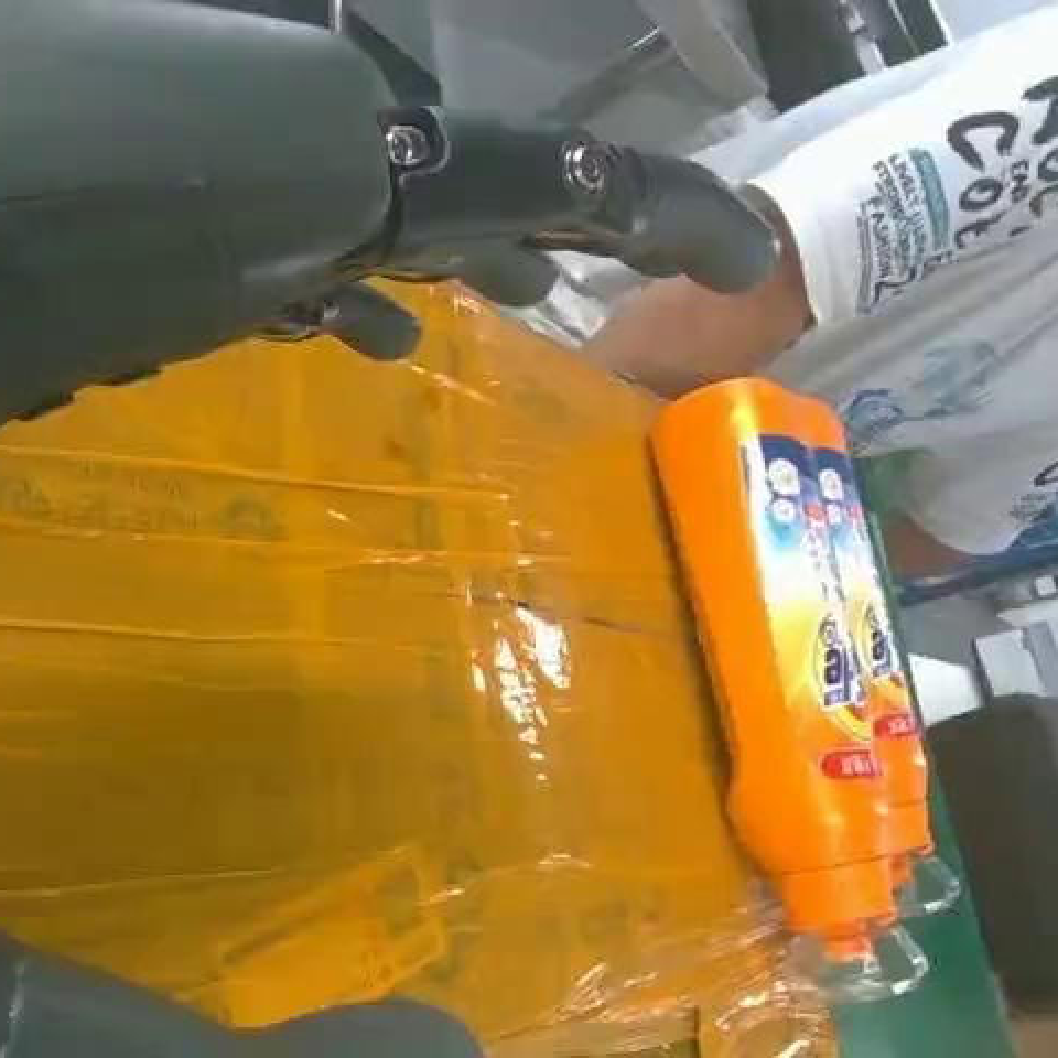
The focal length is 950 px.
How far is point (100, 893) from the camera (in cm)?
21.0
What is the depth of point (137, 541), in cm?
24.6
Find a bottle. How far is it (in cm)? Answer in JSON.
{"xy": [810, 794], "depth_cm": 42.8}
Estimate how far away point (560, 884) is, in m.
0.34
